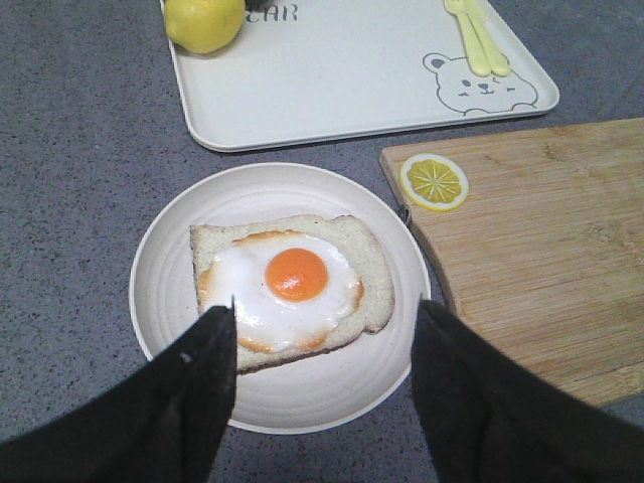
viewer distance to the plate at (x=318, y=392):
311 mm
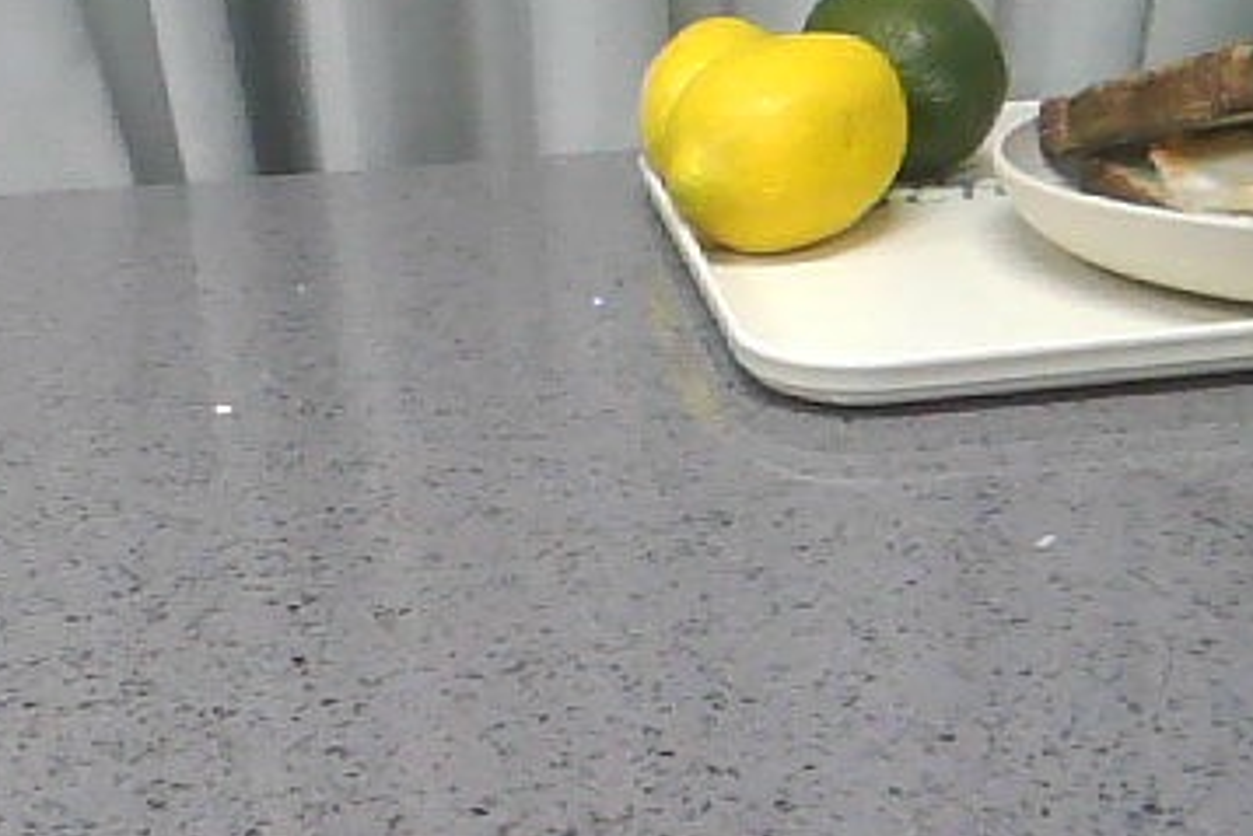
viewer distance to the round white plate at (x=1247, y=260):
425 mm
